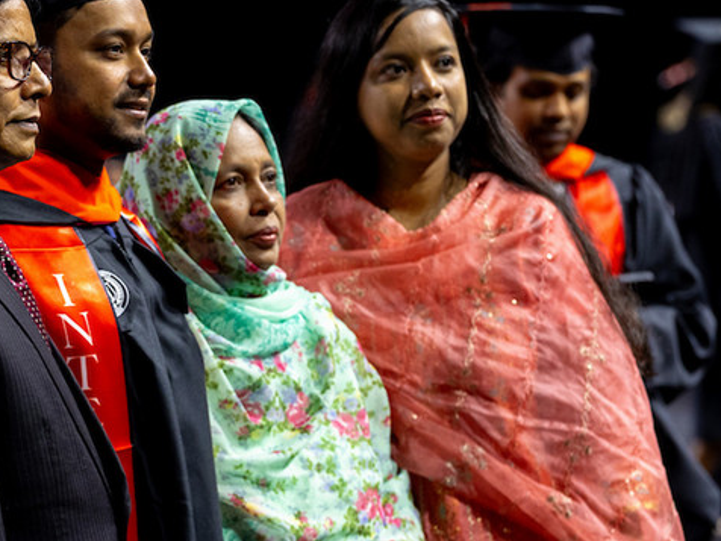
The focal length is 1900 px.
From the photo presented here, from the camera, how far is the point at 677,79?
12443mm

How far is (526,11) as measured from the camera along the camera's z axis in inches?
129

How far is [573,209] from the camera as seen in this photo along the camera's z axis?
8.55ft

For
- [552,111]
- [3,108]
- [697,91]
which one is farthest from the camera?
[697,91]

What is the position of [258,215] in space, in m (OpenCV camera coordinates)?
(-0.12, -0.06, 2.25)

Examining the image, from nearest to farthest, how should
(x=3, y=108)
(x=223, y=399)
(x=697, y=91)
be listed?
(x=3, y=108), (x=223, y=399), (x=697, y=91)

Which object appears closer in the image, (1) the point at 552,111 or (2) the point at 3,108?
(2) the point at 3,108

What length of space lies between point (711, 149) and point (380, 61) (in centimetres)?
408

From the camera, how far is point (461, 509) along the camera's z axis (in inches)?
95.9

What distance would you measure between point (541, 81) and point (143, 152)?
119 cm

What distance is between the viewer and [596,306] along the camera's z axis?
252cm

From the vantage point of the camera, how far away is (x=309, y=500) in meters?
2.21

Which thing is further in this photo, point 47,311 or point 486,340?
point 486,340

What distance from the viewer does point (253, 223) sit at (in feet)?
7.37

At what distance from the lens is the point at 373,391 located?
2.38 metres

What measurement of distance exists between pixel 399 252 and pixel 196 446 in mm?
544

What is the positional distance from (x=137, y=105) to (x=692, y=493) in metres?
1.66

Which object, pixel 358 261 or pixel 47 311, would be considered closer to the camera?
pixel 47 311

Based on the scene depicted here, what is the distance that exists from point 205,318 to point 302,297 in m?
0.14

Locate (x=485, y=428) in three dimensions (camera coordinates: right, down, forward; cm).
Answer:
(16, 20, 242)

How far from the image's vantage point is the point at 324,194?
257 cm

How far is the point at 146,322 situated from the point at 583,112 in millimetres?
1561

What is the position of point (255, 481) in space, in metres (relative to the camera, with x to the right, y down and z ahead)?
(-0.12, 0.24, 2.19)
